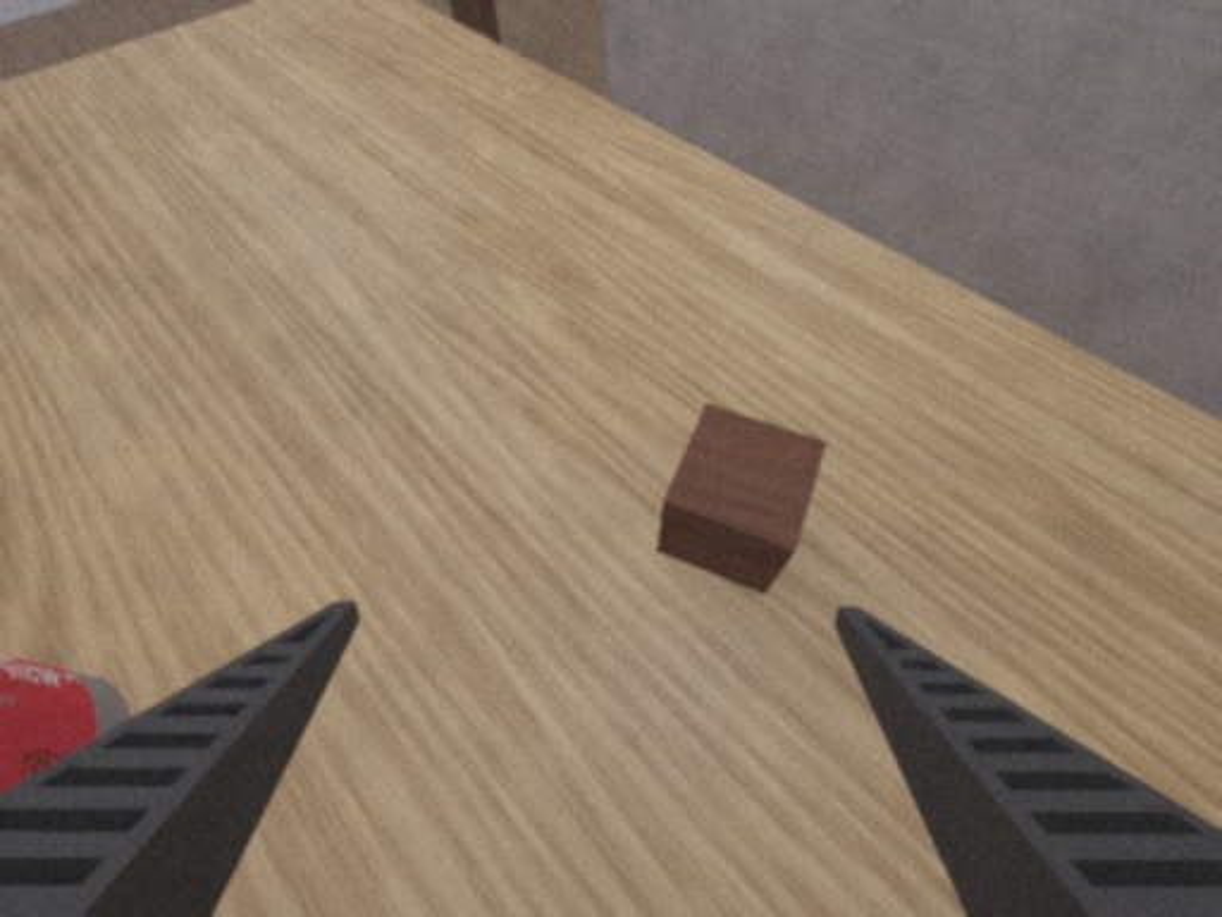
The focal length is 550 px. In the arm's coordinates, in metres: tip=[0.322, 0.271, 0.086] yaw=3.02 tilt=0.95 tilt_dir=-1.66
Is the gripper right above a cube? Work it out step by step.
Cube: pixel (741, 497)
Where the gripper would land if lowered vertically: (608, 681)
Offset right in the image ≈ 0.045 m
Offset up in the image ≈ 0.050 m
Image right, in the arm's axes = (cos(yaw), sin(yaw)) = (cos(3.02), sin(3.02)) = (-0.993, 0.121)
Image up, in the arm's axes = (-sin(yaw), cos(yaw)) = (-0.121, -0.993)
Move = offset right × image right + offset up × image up = 0.045 × (-0.993, 0.121) + 0.050 × (-0.121, -0.993) = (-0.051, -0.044) m
Goal = tip + move = (0.322, 0.271) + (-0.051, -0.044) = (0.271, 0.227) m
Length of the move = √((-0.051)² + (-0.044)²) = 0.067 m
Lined up (within 0.02 m)? 0.067 ≥ 0.02, so no
